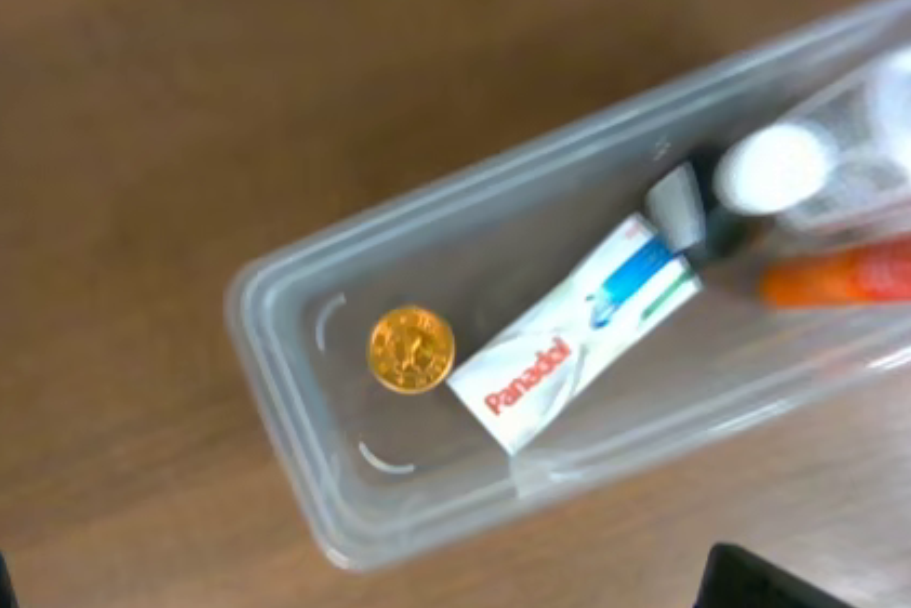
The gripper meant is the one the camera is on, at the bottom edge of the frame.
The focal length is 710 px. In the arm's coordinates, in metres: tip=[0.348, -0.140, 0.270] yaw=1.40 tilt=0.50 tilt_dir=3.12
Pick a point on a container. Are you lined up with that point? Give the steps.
Container: at (407, 479)
Where the gripper would land: (404, 422)
Gap right in the image: about 0.001 m
Gap up in the image: about -0.030 m
Image right, in the arm's axes = (cos(yaw), sin(yaw)) = (cos(1.40), sin(1.40)) = (0.170, 0.985)
Image up, in the arm's axes = (-sin(yaw), cos(yaw)) = (-0.985, 0.170)
Move = gap right * image right + gap up * image up = 0.001 * (0.170, 0.985) + (-0.030) * (-0.985, 0.170) = (0.030, -0.004) m
Goal = tip + move = (0.348, -0.140) + (0.030, -0.004) = (0.378, -0.144) m
Length of the move = sqrt(0.030^2 + (-0.004)^2) = 0.030 m
Lined up (within 0.02 m)? 0.030 >= 0.02, so no
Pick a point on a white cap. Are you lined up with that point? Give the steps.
White cap: at (777, 165)
Where the gripper would land: (404, 422)
Gap right in the image: about 0.136 m
Gap up in the image: about 0.104 m
Image right, in the arm's axes = (cos(yaw), sin(yaw)) = (cos(1.40), sin(1.40)) = (0.170, 0.985)
Image up, in the arm's axes = (-sin(yaw), cos(yaw)) = (-0.985, 0.170)
Move = gap right * image right + gap up * image up = 0.136 * (0.170, 0.985) + 0.104 * (-0.985, 0.170) = (-0.079, 0.152) m
Goal = tip + move = (0.348, -0.140) + (-0.079, 0.152) = (0.269, 0.012) m
Length of the move = sqrt((-0.079)^2 + 0.152^2) = 0.171 m
Lined up (within 0.02 m)? 0.171 >= 0.02, so no
